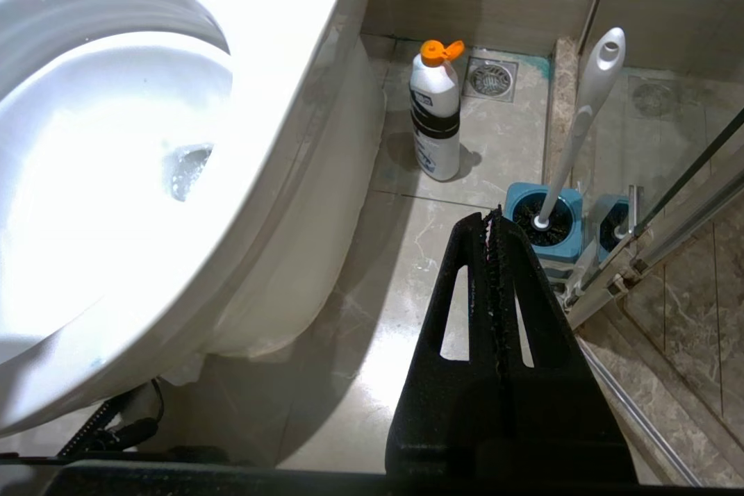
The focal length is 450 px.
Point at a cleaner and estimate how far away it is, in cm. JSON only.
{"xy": [434, 118], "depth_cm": 61.9}
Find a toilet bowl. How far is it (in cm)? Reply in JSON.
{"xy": [100, 194], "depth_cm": 49.0}
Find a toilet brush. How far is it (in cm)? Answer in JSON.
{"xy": [585, 111], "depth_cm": 37.2}
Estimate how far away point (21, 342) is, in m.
0.385
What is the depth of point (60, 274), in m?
0.436
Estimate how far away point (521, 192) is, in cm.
57.3
